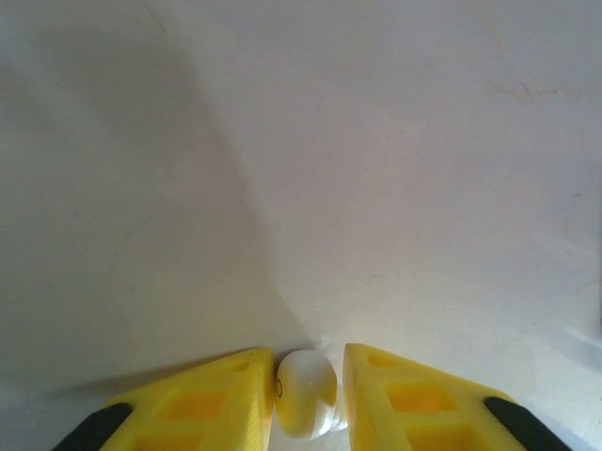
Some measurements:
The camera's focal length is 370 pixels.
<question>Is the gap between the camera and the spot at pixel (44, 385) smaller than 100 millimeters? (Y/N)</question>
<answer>Y</answer>
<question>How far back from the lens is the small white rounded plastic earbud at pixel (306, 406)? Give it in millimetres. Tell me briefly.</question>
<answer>Approximately 84 millimeters.</answer>
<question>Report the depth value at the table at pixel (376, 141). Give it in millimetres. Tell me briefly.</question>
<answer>I'd say 86 millimeters.</answer>
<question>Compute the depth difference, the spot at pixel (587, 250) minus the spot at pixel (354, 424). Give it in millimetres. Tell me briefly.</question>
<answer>That's about 66 millimeters.</answer>
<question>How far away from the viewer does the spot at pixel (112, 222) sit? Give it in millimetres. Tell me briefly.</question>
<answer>About 66 millimeters.</answer>
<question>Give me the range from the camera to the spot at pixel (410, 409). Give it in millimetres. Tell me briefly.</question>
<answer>Around 71 millimeters.</answer>
